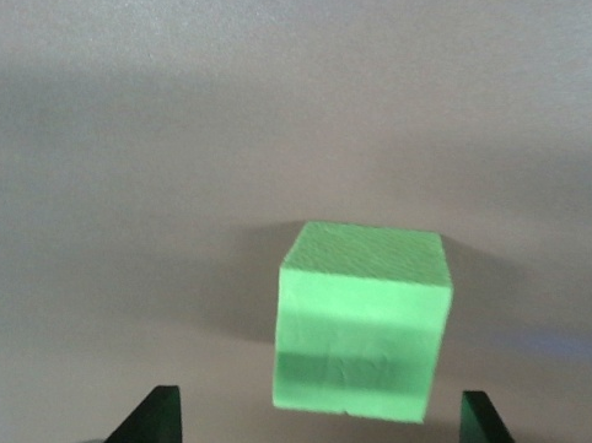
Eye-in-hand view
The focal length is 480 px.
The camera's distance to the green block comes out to 6.6 inches.
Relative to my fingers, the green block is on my right.
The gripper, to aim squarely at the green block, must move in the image up.
